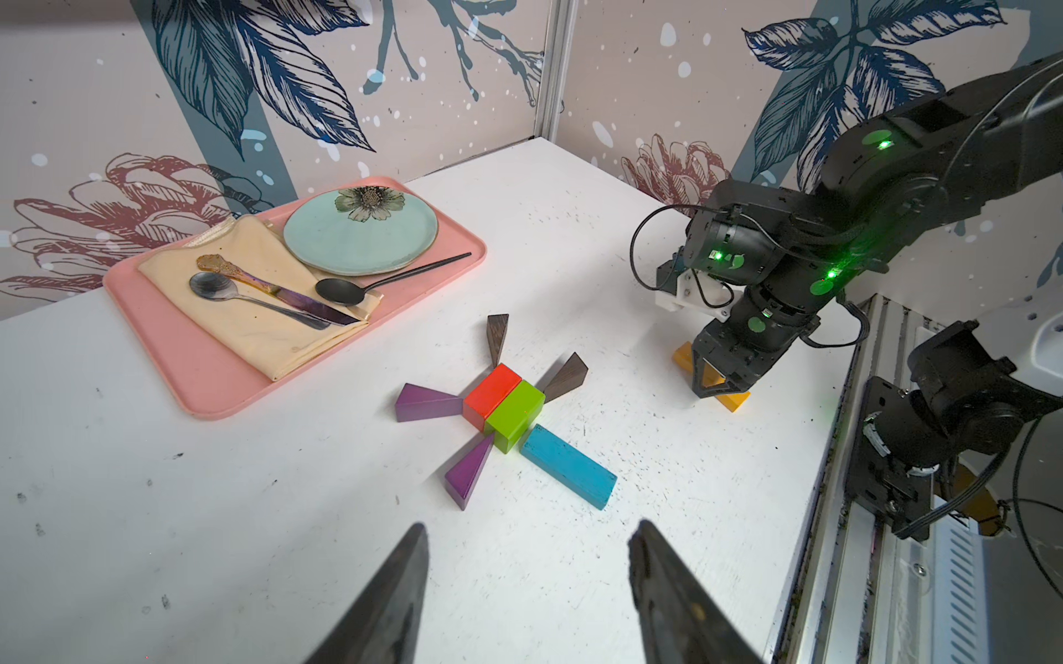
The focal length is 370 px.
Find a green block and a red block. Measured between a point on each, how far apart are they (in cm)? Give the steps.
Green block: at (511, 420), depth ≈ 35.7 cm
Red block: at (493, 390), depth ≈ 37.5 cm
Difference in the image plane ≈ 3.1 cm
Depth difference = 37.5 - 35.7 = 1.8 cm
Distance = √(difference in the image plane² + depth difference²) = √(3.1² + 1.8²) = 3.6 cm
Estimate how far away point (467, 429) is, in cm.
37.8
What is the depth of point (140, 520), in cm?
28.9
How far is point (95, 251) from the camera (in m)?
0.428
